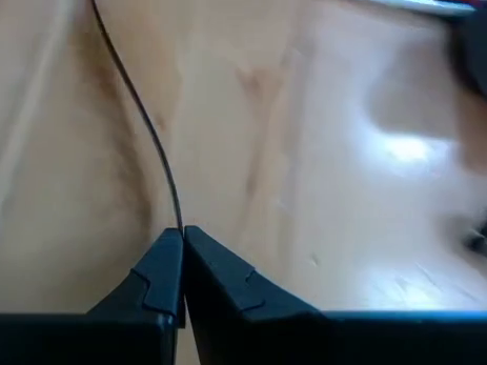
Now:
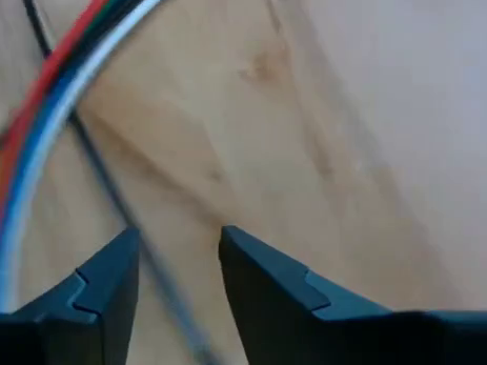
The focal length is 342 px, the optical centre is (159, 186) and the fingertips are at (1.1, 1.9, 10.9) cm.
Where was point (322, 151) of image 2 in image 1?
[256, 172]
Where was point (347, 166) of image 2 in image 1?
[266, 197]
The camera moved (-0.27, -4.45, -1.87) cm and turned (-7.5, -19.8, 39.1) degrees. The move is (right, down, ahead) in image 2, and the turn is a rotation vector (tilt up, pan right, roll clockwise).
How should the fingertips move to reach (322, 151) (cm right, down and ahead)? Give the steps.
Match in image 1: (256, 172)
Lens distortion: small
Without the rotation = (256, 172) rotated by (7.5, 19.8, -39.1) degrees = (343, 10)
Parallax in y = 10 − 151 = -141 px
Pixels from centre = 10 − 186 = -176 px
Depth = (focal length × move down − pixels from centre × move ahead) ÷ parallax = (342 × (-4.45) − (-176) × (-1.87)) ÷ (-141) = (-1521.9 − 329.12) ÷ (-141) = -1851.02 ÷ (-141) = 13.1 cm
Right of the camera = (x − centre x) × depth ÷ focal length = (322 − 159) × 13.1 ÷ 342 = 6.2 cm
Down from the camera = (y − centre y) × depth ÷ focal length = (151 − 186) × 13.1 ÷ 342 = -1.3 cm
From the fingertips = (right, down, depth) − fingertips = (6.2, -1.3, 13.1) − (1.1, 1.9, 10.9) = (5.1, -3.2, 2.2) cm
Between the fingers? no
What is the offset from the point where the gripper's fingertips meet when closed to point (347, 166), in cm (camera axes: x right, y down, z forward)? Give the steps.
Match in image 1: (266, 197)
Lens distortion: small
Without the rotation = (266, 197) rotated by (7.5, 19.8, -39.1) degrees = (373, 24)
Parallax in y = 24 − 166 = -142 px
Pixels from centre = 24 − 186 = -162 px
Depth = (focal length × move down − pixels from centre × move ahead) ÷ parallax = (342 × (-4.45) − (-162) × (-1.87)) ÷ (-142) = (-1521.9 − 302.94) ÷ (-142) = -1824.84 ÷ (-142) = 12.9 cm
Right of the camera = (x − centre x) × depth ÷ focal length = (347 − 159) × 12.9 ÷ 342 = 7.1 cm
Down from the camera = (y − centre y) × depth ÷ focal length = (166 − 186) × 12.9 ÷ 342 = -0.8 cm
From the fingertips = (right, down, depth) − fingertips = (7.1, -0.8, 12.9) − (1.1, 1.9, 10.9) = (6.0, -2.7, 2.0) cm
Between the fingers? no
